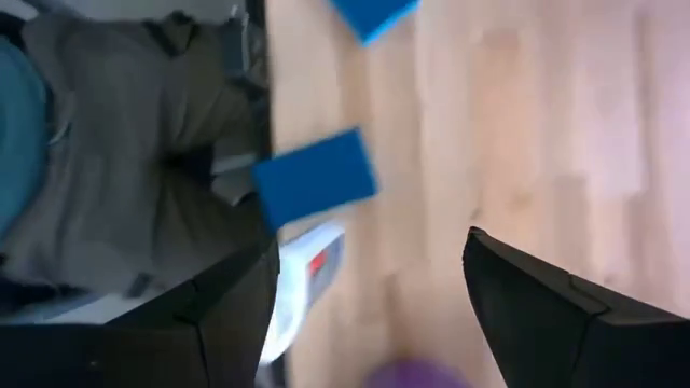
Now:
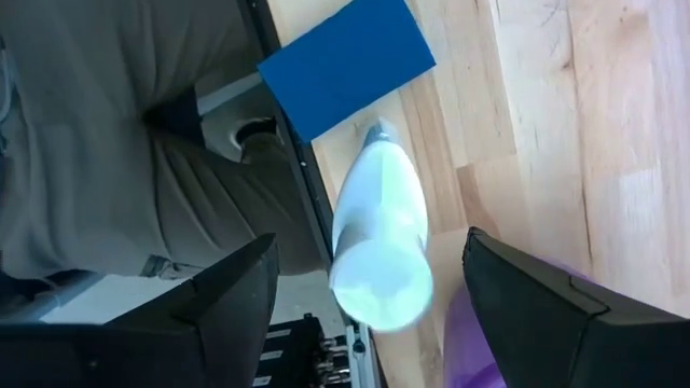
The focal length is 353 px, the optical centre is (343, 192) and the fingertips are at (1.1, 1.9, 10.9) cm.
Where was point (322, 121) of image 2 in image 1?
[293, 212]
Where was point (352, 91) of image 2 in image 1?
[316, 197]
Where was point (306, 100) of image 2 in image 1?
[283, 197]
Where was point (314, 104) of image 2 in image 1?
[288, 200]
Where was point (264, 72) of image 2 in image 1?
[259, 172]
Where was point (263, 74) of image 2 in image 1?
[258, 173]
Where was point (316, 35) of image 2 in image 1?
[300, 154]
